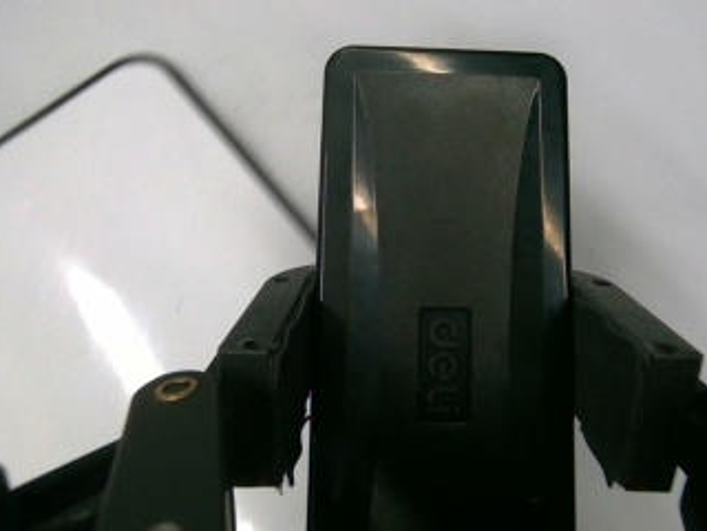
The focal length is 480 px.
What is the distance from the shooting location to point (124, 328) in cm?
16.9

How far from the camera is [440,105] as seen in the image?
0.265 feet

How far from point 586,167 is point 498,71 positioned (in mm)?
105

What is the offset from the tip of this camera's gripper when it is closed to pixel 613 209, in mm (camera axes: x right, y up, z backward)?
(74, 26, -50)

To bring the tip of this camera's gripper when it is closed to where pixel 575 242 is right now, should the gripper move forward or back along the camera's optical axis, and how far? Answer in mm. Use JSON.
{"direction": "forward", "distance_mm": 49}

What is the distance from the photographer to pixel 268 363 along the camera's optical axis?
0.063 metres

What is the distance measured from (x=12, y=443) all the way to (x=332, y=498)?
0.140 m

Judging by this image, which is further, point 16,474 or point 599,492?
point 16,474

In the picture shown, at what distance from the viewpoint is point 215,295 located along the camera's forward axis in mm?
168

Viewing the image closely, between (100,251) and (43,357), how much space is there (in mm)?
40

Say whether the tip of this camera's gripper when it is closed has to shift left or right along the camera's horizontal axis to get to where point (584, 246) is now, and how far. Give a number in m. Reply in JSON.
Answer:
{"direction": "right", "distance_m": 0.063}

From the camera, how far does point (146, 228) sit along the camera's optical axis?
7.06 inches

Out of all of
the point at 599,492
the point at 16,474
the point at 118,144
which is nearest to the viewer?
the point at 599,492

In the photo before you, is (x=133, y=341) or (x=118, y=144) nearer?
(x=133, y=341)

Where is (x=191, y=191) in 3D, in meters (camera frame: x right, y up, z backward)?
(-0.059, 0.027, -0.181)

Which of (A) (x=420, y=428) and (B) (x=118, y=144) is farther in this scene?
(B) (x=118, y=144)

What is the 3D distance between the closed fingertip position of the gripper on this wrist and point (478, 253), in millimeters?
37

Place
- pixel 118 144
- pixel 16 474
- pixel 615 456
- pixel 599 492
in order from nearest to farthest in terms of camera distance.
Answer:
pixel 615 456 → pixel 599 492 → pixel 16 474 → pixel 118 144

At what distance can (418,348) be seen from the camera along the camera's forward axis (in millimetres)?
74

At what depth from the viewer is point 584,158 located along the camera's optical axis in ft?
0.553

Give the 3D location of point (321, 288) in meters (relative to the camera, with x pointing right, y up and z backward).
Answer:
(-0.005, -0.004, -0.080)

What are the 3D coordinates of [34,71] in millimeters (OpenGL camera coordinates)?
(-135, 82, -213)

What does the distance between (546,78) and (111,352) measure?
15.6cm

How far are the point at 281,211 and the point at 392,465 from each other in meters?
0.117

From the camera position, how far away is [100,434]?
15.9 centimetres

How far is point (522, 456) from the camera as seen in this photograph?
0.236 ft

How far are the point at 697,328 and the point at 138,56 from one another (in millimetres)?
235
